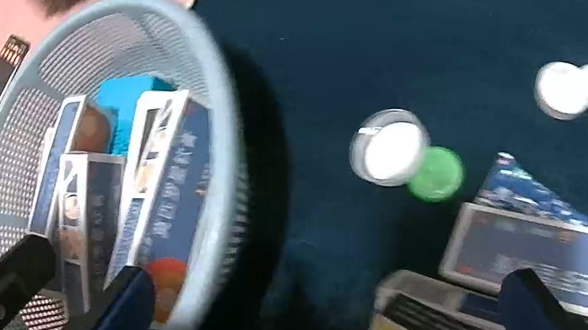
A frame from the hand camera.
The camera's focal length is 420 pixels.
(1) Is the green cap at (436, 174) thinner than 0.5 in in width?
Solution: nope
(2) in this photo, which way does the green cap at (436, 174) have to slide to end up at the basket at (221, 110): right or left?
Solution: left
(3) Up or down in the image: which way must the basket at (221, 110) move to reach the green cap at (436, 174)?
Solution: down
